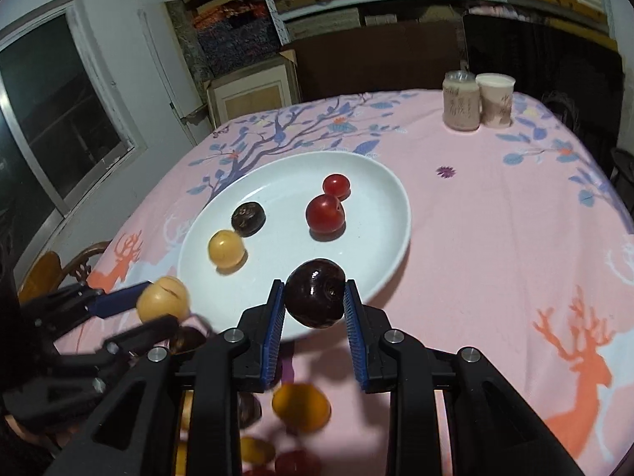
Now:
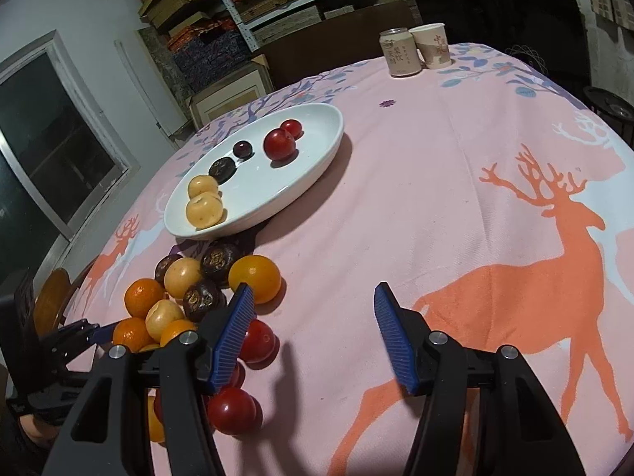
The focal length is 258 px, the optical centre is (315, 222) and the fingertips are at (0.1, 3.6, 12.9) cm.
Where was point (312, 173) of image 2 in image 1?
[374, 284]
